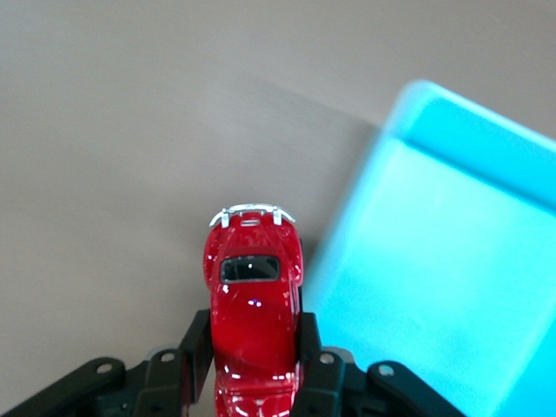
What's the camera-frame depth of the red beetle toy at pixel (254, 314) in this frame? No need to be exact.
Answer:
The depth is 13 centimetres.
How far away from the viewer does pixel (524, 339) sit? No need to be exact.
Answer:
Its depth is about 31 centimetres.
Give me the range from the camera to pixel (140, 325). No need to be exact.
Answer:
Roughly 32 centimetres.
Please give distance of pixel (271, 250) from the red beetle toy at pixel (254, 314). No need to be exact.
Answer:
Roughly 3 centimetres in a straight line.
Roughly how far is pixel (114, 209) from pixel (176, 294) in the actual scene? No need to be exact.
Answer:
Roughly 10 centimetres.
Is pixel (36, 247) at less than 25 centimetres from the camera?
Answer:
No.
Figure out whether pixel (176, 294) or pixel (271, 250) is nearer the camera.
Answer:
Pixel (271, 250) is nearer the lens.
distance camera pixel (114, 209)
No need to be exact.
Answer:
Estimated at 31 centimetres.
